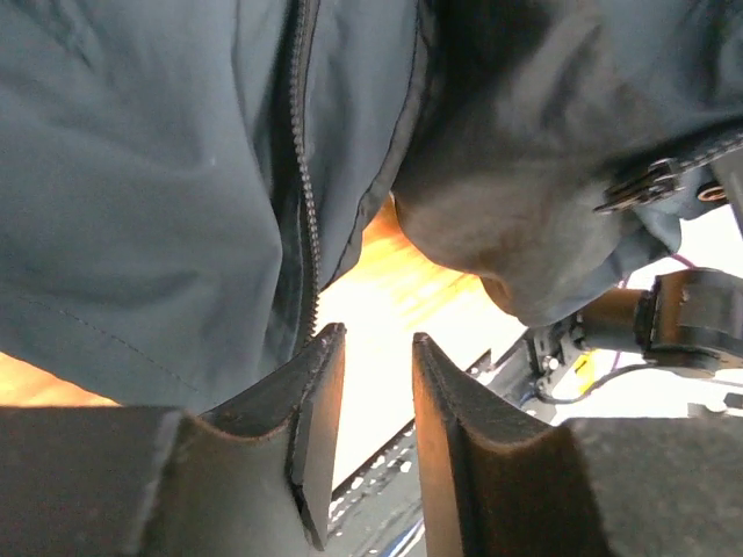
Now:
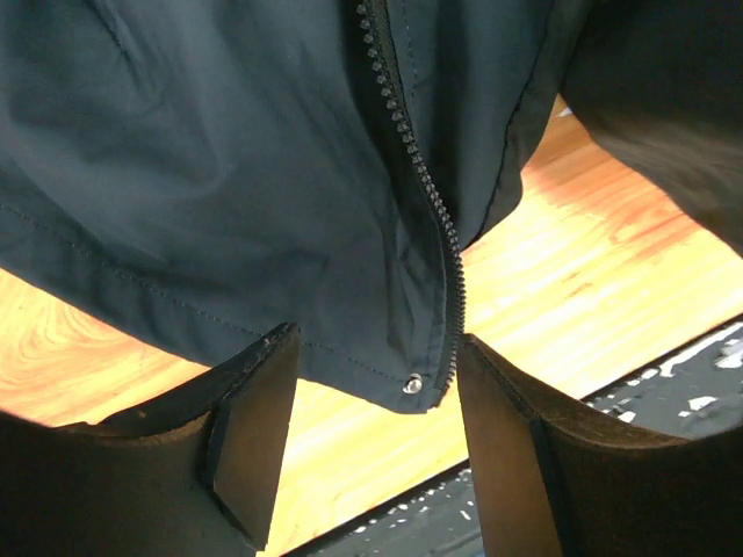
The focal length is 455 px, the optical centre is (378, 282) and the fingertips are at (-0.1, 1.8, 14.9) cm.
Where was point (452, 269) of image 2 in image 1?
[309, 307]
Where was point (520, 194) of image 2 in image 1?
[360, 257]
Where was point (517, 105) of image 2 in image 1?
[368, 187]
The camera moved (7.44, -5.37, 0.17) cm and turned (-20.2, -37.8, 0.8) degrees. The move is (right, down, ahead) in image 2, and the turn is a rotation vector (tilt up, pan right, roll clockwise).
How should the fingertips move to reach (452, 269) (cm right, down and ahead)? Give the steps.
Same point in image 1: (309, 307)
Lens distortion: small
Without the rotation = (309, 307) rotated by (20.2, 37.8, -0.8) degrees = (640, 126)
Parallax in x = 640 - 452 = 188 px
Pixels from centre = 640 - 378 = 262 px
Depth = (focal length * move right - pixels from centre * move ahead) / parallax = (455 * 7.44 - 262 * 0.17) / 188 = (3385.2 - 44.54) / 188 = 3340.66 / 188 = 17.8 cm
Right of the camera = (x - centre x) * depth / focal length = (452 - 378) * 17.8 / 455 = 2.9 cm
Down from the camera = (y - centre y) * depth / focal length = (269 - 282) * 17.8 / 455 = -0.5 cm
From the fingertips = (right, down, depth) - fingertips = (2.9, -0.5, 17.8) - (-0.1, 1.8, 14.9) = (3.0, -2.3, 2.9) cm
Between the fingers? no
